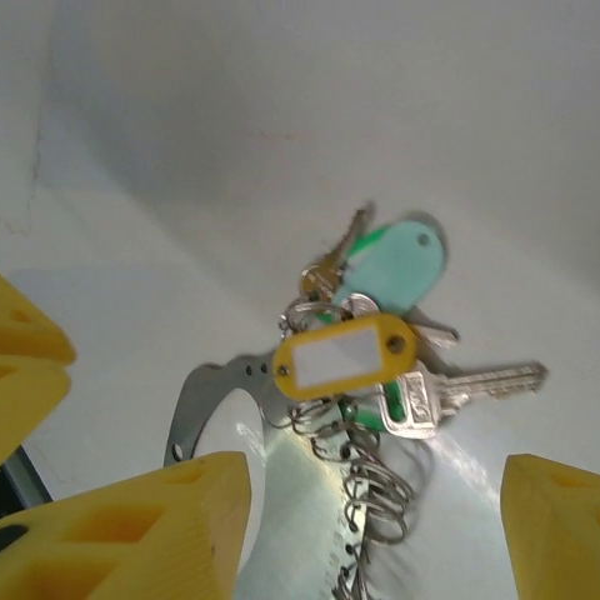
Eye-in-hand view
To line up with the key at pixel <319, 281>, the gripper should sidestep left.
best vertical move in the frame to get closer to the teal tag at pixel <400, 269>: up
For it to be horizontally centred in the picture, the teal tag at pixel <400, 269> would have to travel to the left.
